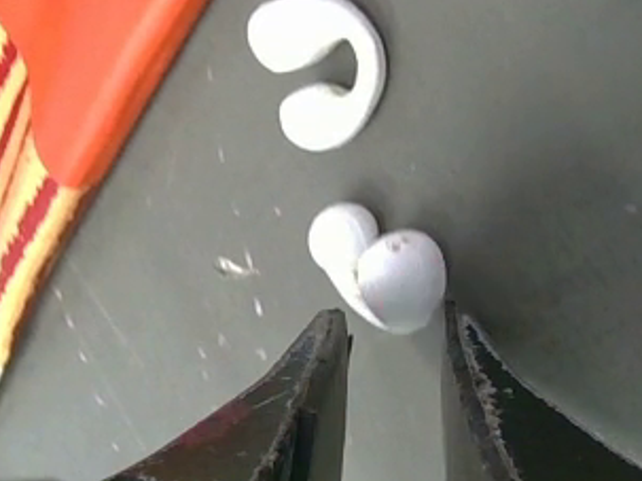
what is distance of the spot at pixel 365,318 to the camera 165 millimetres
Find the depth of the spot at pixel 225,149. 181 millimetres
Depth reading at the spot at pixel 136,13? 173 millimetres
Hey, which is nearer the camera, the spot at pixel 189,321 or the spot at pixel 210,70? the spot at pixel 210,70
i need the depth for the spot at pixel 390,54 143 millimetres
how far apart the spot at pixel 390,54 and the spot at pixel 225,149 52 millimetres
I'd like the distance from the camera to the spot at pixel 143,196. 207 millimetres
